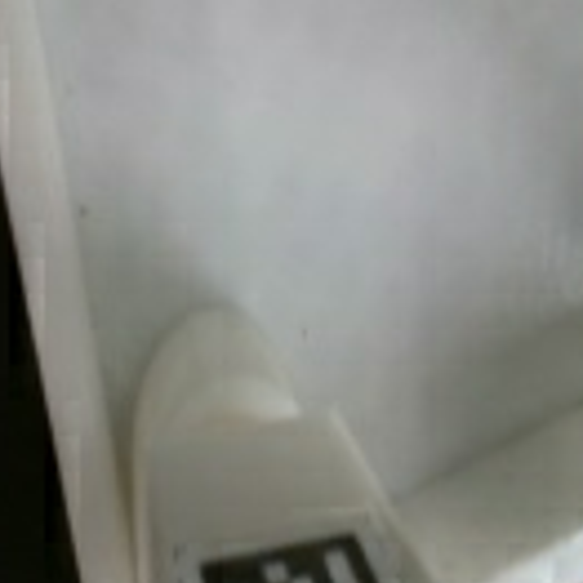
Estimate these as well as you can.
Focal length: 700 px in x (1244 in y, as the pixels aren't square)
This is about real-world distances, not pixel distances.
For the log: distance between the point at [327, 407] and the point at [104, 371]?

4.8 cm.

does the point at [242, 175] sit further than 11 cm away from the lens
Write 1 for yes and 0 for no.

1

From the camera, how far is the point at [15, 37]?

11.4 cm.

depth of the point at [104, 393]

14.1 cm.

